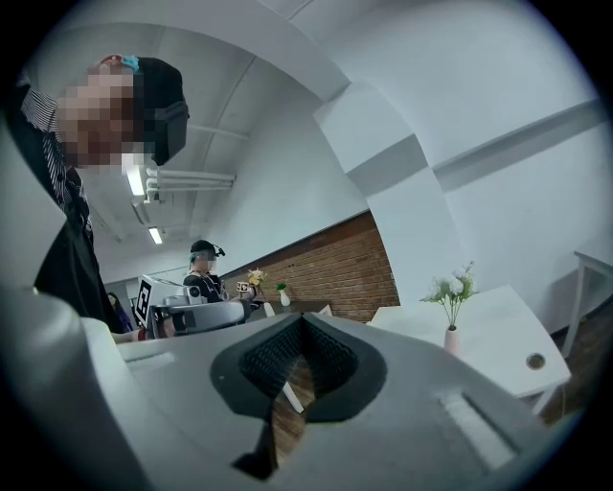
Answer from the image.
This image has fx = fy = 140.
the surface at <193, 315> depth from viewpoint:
0.11 meters
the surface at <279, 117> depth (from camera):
1.20 meters
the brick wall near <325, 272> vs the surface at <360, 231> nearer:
the surface at <360, 231>
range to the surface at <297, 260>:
1.53 meters
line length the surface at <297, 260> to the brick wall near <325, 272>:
0.36 meters
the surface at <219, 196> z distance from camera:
2.46 meters
